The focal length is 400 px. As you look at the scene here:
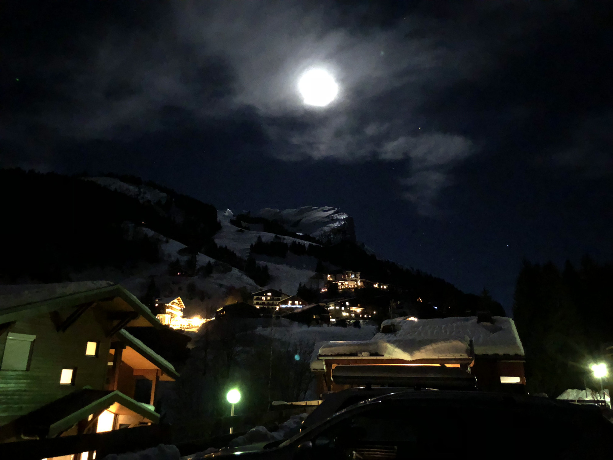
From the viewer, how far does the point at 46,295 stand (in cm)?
1246

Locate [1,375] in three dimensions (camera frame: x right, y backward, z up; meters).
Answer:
(-8.69, -11.48, -4.14)

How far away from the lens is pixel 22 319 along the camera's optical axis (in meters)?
11.7

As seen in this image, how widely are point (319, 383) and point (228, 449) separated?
1938 cm

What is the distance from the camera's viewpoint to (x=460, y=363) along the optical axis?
15.4 m

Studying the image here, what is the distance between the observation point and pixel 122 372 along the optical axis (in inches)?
793

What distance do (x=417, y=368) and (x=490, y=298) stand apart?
6544 centimetres

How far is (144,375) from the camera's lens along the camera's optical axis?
20.1 metres

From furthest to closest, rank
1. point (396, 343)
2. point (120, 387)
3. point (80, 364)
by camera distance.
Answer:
point (120, 387) → point (396, 343) → point (80, 364)

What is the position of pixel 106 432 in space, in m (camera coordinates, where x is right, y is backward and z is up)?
(-2.98, -6.02, -3.02)

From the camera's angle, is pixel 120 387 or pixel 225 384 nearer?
pixel 120 387

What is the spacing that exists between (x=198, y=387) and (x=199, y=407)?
3.78 meters

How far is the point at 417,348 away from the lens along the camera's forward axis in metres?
16.2

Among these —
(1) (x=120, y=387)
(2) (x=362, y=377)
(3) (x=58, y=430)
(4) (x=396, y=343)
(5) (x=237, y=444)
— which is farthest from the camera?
(1) (x=120, y=387)

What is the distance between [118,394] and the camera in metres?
15.0

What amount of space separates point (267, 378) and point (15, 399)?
31.8 meters

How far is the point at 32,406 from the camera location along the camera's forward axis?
40.7 feet

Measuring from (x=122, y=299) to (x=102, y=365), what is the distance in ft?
9.10

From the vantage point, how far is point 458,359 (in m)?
15.2

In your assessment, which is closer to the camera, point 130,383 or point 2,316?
point 2,316

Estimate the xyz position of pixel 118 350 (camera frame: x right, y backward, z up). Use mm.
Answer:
(-8226, -17625, -5291)

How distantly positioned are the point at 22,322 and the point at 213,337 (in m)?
48.8

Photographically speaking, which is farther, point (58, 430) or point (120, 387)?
point (120, 387)
